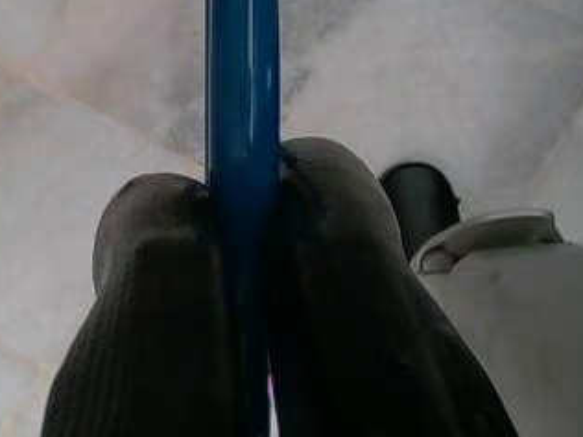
Report the point-to-point distance between point (185, 144) and point (460, 93). Report lengths in meters. Just the number.
0.236

Report the point-to-point distance between point (0, 275) and point (421, 37). Report lengths in meters. Just the number.
0.424

Report the point-to-point distance between point (96, 142) and point (264, 144). Report lengths in meters. Just the number.
0.586

Along the viewing direction, how far away is point (185, 144), in meters? Just the number.
0.648

More than 0.2 m between the camera and point (264, 144)?
nope

Estimate the camera's range to point (460, 93). Report lengths in meters. Just the number.
0.647

